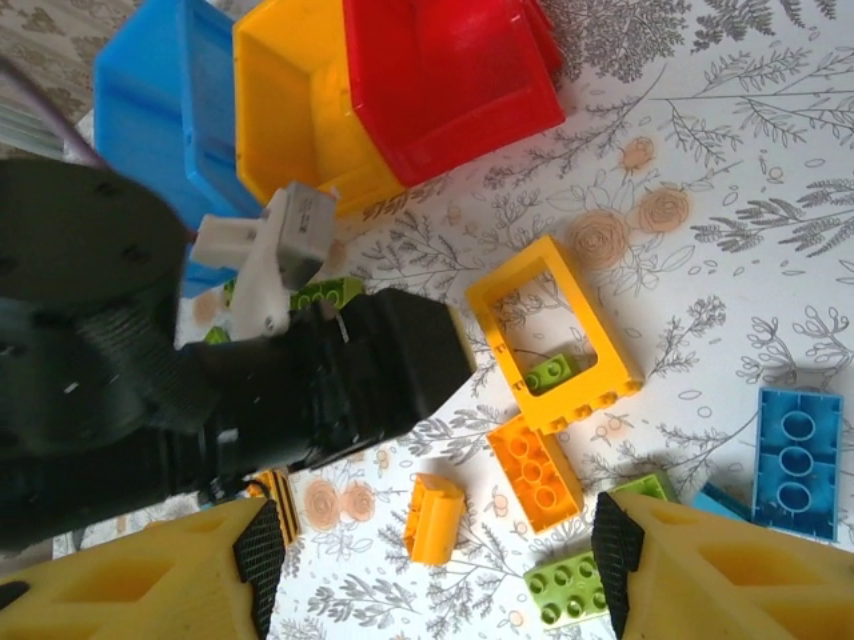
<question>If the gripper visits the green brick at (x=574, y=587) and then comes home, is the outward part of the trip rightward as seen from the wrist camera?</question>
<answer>Yes</answer>
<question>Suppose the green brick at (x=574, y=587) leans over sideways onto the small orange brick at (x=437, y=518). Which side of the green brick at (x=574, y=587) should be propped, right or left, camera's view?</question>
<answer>Left</answer>
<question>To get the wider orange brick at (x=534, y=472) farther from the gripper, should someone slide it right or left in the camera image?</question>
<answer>Right</answer>
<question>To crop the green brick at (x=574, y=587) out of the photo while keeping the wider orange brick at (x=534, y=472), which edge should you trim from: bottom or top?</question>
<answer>Bottom</answer>
